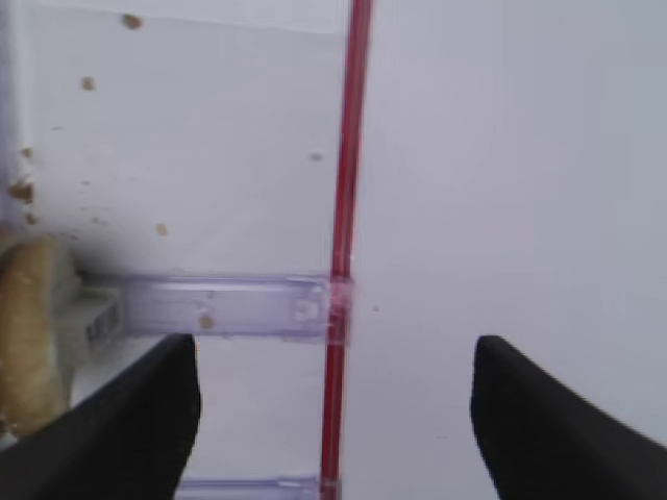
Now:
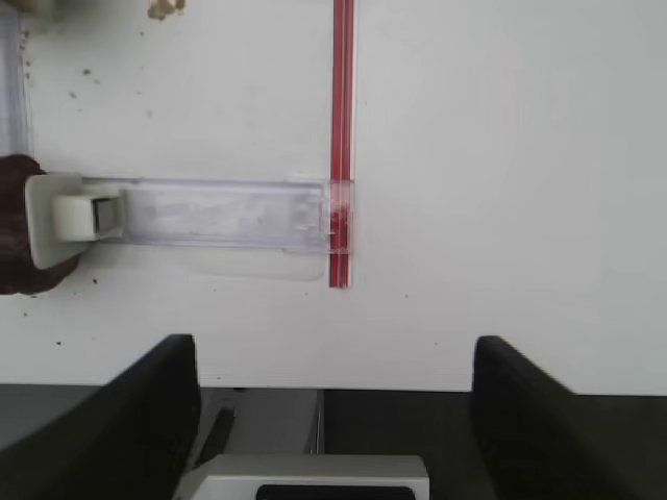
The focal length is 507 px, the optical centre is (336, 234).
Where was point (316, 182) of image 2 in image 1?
[311, 481]
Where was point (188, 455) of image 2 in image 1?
on the gripper
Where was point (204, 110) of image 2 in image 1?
[211, 429]
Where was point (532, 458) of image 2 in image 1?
on the gripper
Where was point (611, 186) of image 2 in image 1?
hidden
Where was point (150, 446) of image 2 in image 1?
on the gripper
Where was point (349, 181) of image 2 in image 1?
[340, 479]
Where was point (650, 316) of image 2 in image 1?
out of view
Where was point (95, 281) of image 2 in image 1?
out of view
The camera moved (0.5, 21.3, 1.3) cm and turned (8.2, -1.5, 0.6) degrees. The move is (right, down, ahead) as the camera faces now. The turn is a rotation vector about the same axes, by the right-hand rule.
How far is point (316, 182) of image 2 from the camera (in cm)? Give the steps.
Same point in image 1: (311, 481)
Lens distortion: small
Corrected for the turn = (311, 481) rotated by (-8.2, 1.5, -0.6) degrees = (326, 578)
Parallax in y = 578 - 182 = 396 px
Pixels from centre = 578 - 234 = 344 px
Depth = (focal length × move down - pixels from centre × move ahead) / parallax = (507 × 21.3 - 344 × 1.3) / 396 = (10799.1 - 447.2) / 396 = 10351.9 / 396 = 26.1 cm
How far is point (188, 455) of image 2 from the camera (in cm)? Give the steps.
Same point in image 1: it moves with the camera, so can't triangulate
Depth by eye ≈ 11.3 cm
